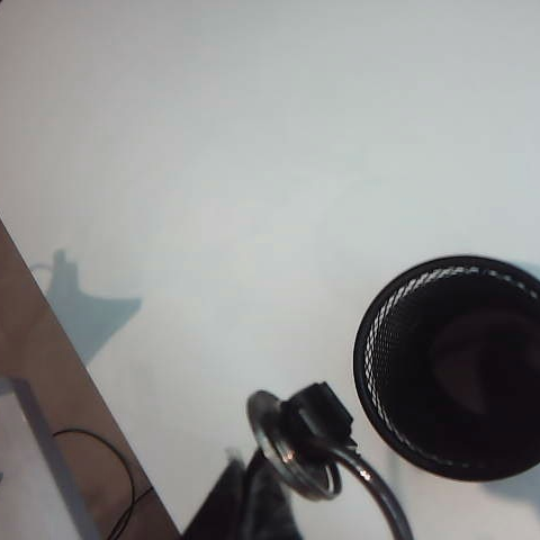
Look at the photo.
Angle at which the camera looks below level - 54 deg
